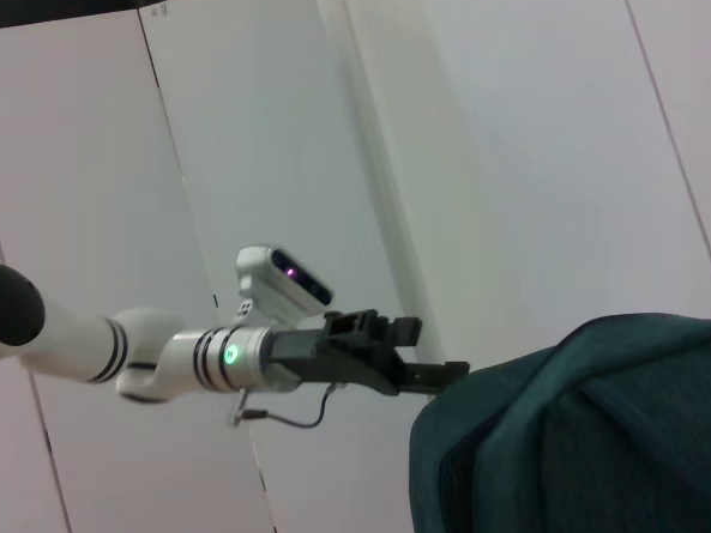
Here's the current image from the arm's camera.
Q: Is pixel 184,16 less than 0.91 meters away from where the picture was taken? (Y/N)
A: N
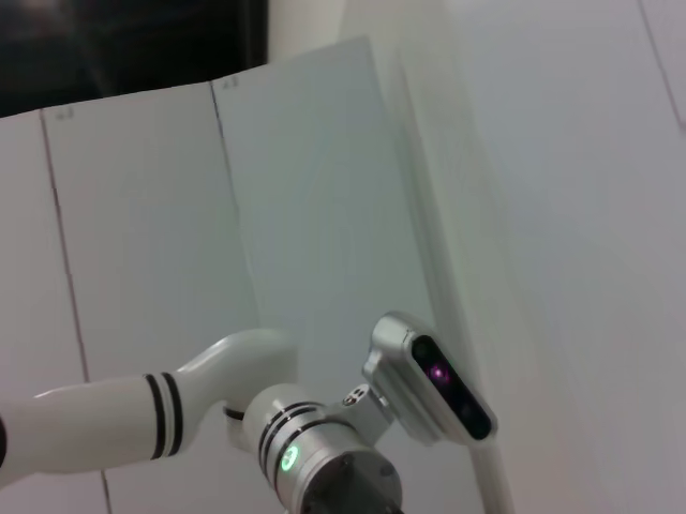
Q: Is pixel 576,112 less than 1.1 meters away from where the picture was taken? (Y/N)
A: Y
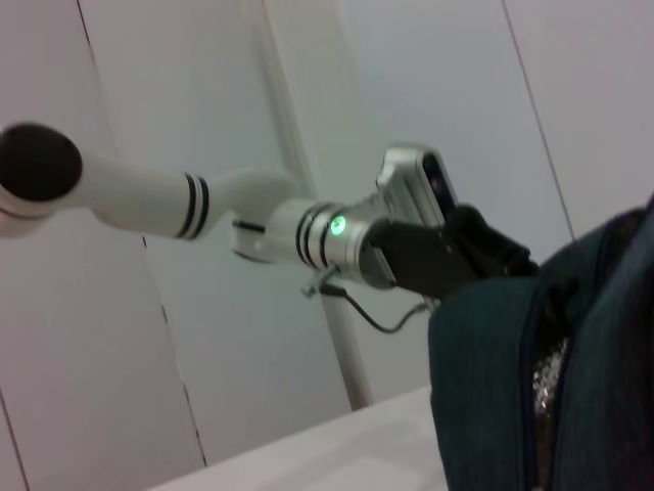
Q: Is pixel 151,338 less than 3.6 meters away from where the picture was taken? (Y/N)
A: Y
